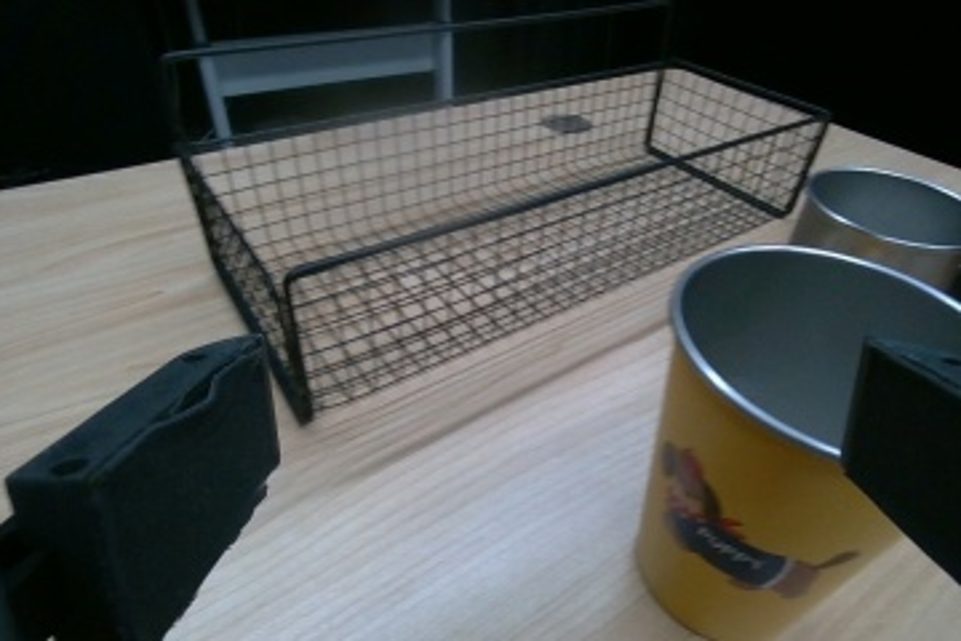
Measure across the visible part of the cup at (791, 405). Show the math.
Real size ≈ 12.6 cm
Edge pixels: (641, 569), (909, 279)
Size in pixels = sqrt((909 - 641)^2 + (569 - 279)^2) = 395 px
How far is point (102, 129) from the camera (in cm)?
143.4
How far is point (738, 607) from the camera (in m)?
0.17
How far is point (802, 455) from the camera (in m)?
0.12
